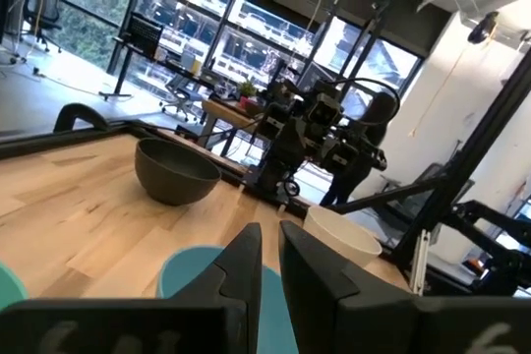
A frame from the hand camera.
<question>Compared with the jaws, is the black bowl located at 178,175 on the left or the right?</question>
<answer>Left</answer>
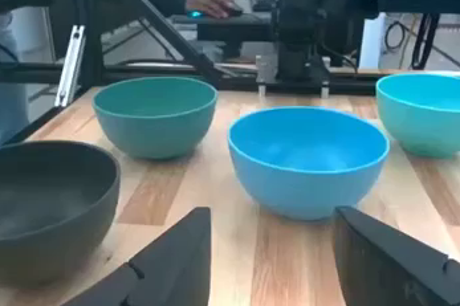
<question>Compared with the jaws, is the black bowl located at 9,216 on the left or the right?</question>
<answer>Left</answer>
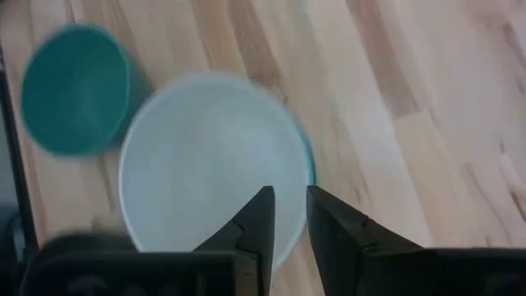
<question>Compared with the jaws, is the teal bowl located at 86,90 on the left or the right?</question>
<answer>Left</answer>
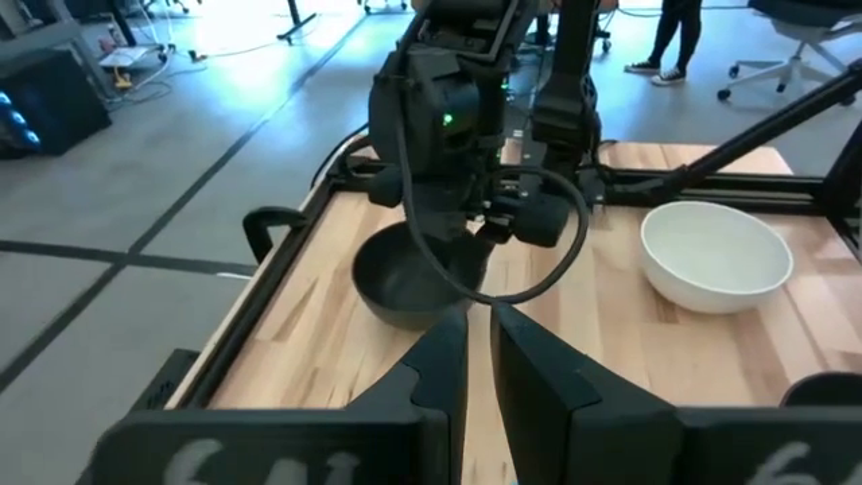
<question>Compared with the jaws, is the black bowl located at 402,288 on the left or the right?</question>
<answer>Left</answer>
